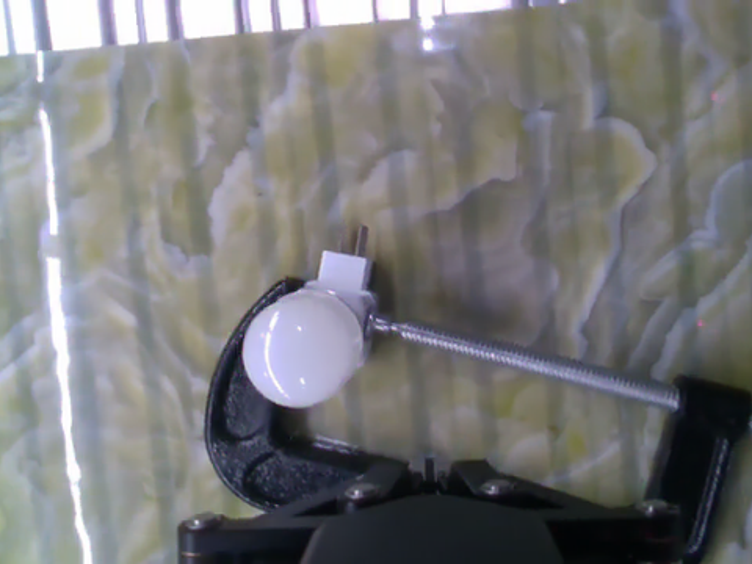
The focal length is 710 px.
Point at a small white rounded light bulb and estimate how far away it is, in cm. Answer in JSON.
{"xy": [304, 339], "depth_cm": 31.6}
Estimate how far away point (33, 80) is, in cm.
41.9
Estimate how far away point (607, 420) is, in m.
0.415
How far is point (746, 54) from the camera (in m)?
0.396
